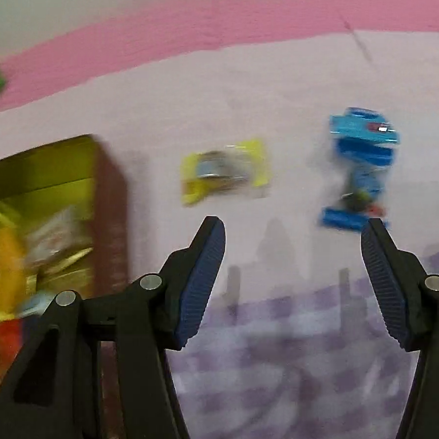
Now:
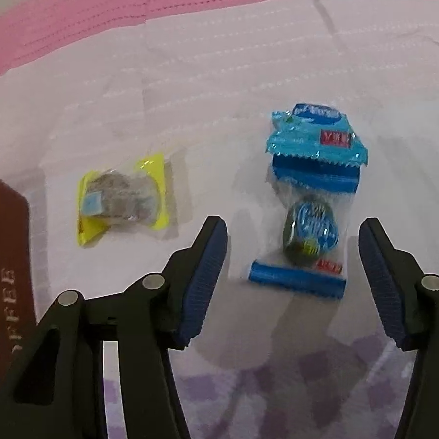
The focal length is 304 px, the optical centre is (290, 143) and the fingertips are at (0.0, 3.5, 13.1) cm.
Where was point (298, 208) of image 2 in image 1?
[355, 171]
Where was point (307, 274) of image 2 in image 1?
[361, 217]
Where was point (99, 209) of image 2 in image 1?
[213, 171]
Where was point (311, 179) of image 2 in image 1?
[361, 155]
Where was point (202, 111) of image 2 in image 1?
[277, 112]
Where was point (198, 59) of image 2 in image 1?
[268, 78]
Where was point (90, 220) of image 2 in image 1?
[200, 183]
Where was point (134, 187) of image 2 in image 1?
[235, 159]
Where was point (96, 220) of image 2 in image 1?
[205, 183]
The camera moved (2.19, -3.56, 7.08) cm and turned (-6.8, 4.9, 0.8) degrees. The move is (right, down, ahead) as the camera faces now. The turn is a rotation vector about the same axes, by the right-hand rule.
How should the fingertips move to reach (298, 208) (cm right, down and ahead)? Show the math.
Same point in image 1: (355, 171)
Lens distortion: small
Corrected for the turn = (355, 171) rotated by (6.8, -4.9, -0.8) degrees = (328, 134)
Parallax in y = 134 - 208 = -74 px
Pixels from centre = 134 - 143 = -9 px
Depth = (focal length · move down - pixels from centre · move ahead) / parallax = (304 · (-3.56) - (-9) · 7.08) / (-74) = (-1082.24 - (-63.72)) / (-74) = -1018.52 / (-74) = 13.8 cm
Right of the camera = (x - centre x) · depth / focal length = (298 - 290) · 13.8 / 304 = 0.4 cm
Down from the camera = (y - centre y) · depth / focal length = (208 - 143) · 13.8 / 304 = 3.0 cm
From the fingertips = (right, down, depth) - fingertips = (0.4, 3.0, 13.8) - (0.0, 3.5, 13.1) = (0.4, -0.5, 0.7) cm
Between the fingers? maybe
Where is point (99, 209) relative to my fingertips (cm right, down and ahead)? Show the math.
Same point in image 1: (213, 171)
Lens distortion: too large to triangulate
Depth by eye ≈ 12.7 cm
Right of the camera ≈ -9.5 cm
Down from the camera ≈ 3.3 cm
From the fingertips = (right, down, depth) - fingertips = (-9.5, 3.3, 12.7) - (0.0, 3.5, 13.1) = (-9.5, -0.2, -0.4) cm
Between the fingers? no
